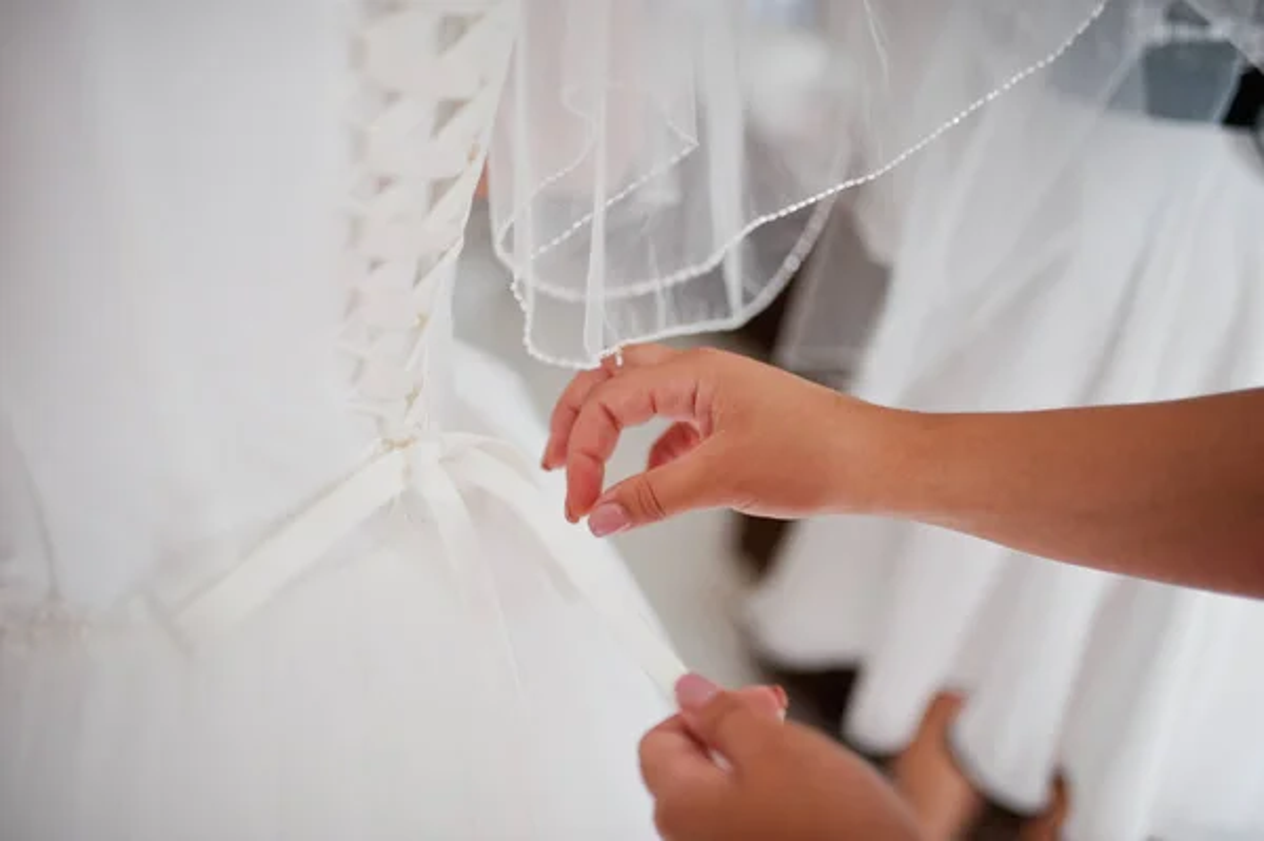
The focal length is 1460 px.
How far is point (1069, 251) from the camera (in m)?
0.984
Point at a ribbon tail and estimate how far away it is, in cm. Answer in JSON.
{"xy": [578, 570], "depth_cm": 75.5}
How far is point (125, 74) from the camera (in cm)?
61.2
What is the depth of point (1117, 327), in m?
0.992
